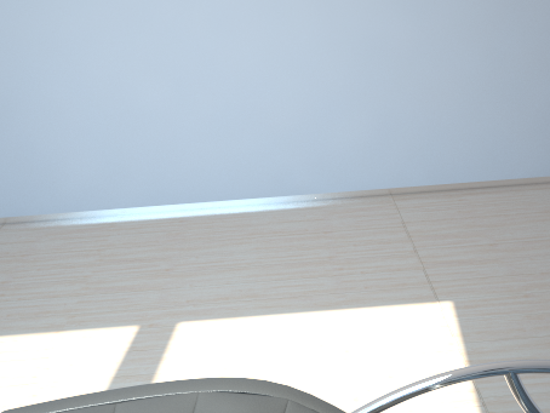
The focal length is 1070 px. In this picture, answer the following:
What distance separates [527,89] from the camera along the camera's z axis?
6.46 metres

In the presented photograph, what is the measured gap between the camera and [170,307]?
5.00m

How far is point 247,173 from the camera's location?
6.58 m

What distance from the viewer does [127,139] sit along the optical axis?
6525 mm

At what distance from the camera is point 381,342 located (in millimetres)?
4401

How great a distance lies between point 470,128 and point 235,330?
252cm

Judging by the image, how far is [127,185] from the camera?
21.6 feet

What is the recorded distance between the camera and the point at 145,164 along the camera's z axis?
6.57 m

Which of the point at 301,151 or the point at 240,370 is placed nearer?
the point at 240,370

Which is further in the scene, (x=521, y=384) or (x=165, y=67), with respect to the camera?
(x=165, y=67)

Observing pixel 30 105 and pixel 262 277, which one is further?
pixel 30 105

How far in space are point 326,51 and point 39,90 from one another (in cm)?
173

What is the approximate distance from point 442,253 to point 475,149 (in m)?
1.32

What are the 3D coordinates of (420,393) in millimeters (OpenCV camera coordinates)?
(340, 432, 2511)

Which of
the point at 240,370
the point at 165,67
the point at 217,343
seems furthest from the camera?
the point at 165,67

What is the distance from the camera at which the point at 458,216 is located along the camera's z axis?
606 cm

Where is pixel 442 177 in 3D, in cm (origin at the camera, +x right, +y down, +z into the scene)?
(104, -18, 660)

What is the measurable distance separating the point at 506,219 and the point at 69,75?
106 inches

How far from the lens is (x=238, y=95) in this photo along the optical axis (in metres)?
6.46

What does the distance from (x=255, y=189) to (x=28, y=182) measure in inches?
54.2

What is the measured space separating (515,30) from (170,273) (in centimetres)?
257

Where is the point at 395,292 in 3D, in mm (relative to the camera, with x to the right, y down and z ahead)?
(555, 394, 4949)

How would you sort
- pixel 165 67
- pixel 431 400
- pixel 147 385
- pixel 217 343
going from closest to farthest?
1. pixel 147 385
2. pixel 431 400
3. pixel 217 343
4. pixel 165 67
